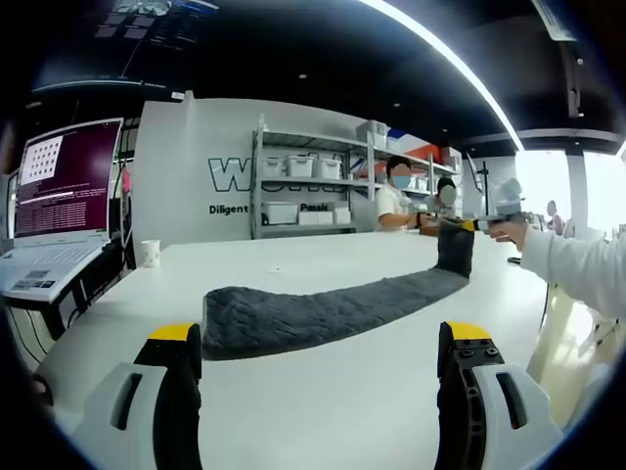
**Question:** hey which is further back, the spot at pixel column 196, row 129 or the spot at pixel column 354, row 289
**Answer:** the spot at pixel column 196, row 129

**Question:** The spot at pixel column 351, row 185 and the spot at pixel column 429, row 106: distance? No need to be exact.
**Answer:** around 2.1 m

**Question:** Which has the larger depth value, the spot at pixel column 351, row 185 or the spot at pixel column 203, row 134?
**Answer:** the spot at pixel column 351, row 185

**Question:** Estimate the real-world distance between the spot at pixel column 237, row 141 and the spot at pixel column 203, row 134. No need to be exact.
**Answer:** around 0.5 m

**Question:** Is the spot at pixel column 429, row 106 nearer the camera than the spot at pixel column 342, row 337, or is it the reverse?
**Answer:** the spot at pixel column 342, row 337

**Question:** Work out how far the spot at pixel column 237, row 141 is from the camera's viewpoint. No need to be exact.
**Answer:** around 2.5 m

